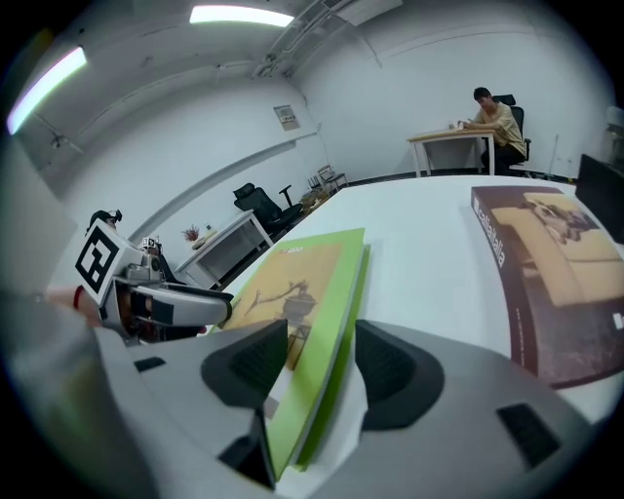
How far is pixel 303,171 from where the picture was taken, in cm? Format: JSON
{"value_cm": 289.4}

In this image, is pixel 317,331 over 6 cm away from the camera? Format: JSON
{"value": true}

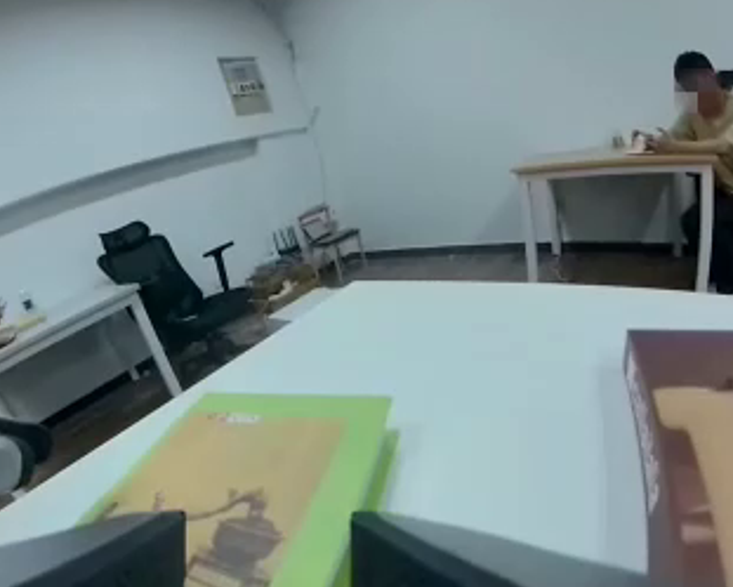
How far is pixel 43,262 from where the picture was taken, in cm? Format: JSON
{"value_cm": 165.1}

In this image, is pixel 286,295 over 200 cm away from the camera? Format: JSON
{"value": true}

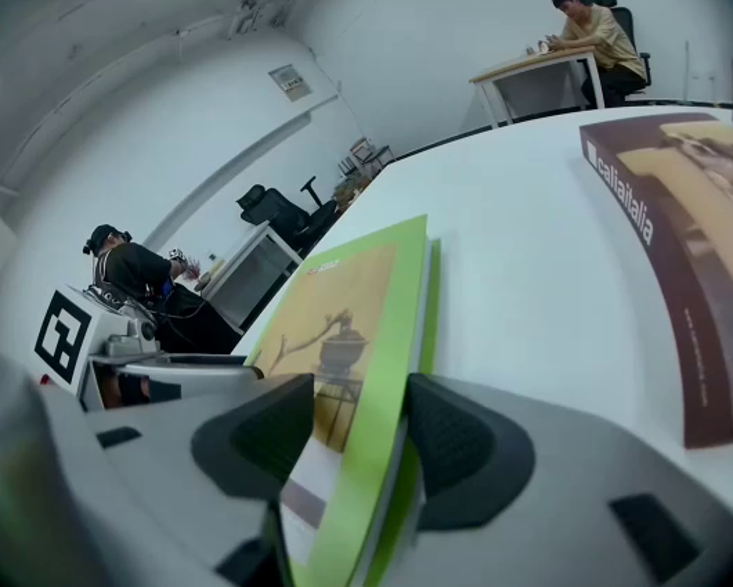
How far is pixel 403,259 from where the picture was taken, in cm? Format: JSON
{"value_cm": 12.6}

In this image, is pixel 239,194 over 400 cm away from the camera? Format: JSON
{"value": false}

